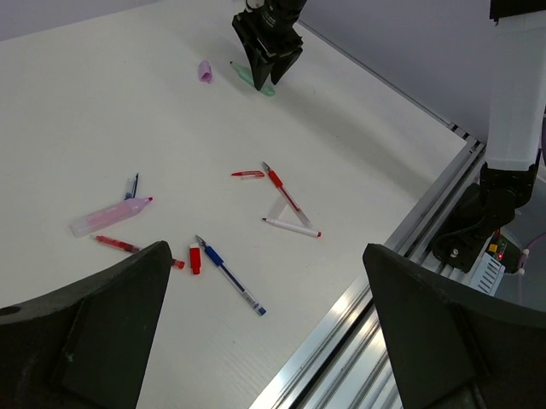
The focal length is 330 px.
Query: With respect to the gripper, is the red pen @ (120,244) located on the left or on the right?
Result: Horizontally, the red pen @ (120,244) is offset from the gripper to the left.
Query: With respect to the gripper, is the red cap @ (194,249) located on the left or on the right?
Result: Horizontally, the red cap @ (194,249) is offset from the gripper to the left.
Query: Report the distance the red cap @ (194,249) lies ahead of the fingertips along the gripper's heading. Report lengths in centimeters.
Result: Along the tool axis, the red cap @ (194,249) sits beyond the tool tip by 15.5 centimeters.
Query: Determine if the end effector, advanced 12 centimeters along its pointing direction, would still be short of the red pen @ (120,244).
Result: yes
